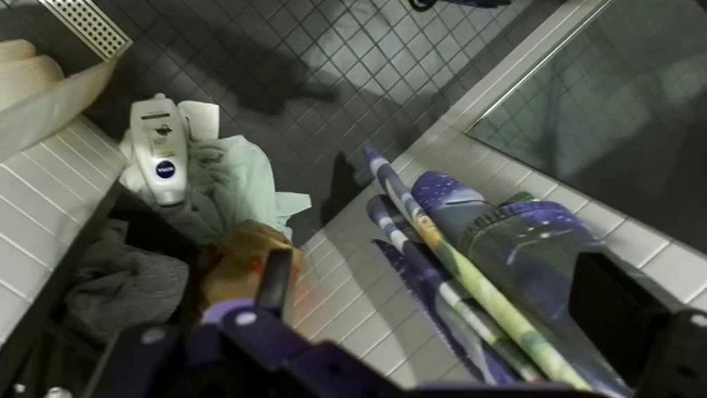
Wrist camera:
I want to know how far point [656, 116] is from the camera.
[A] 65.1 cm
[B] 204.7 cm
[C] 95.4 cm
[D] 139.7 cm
[D]

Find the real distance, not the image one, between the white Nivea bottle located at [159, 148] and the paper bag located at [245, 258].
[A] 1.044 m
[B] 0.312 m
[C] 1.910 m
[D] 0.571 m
[B]

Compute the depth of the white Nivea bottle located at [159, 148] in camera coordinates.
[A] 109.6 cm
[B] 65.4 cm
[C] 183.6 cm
[A]

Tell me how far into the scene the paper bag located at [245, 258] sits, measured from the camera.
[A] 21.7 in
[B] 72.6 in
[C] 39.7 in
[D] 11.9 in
[C]

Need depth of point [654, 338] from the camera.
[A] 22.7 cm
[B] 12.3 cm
[B]

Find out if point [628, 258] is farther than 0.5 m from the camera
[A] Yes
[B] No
[A]

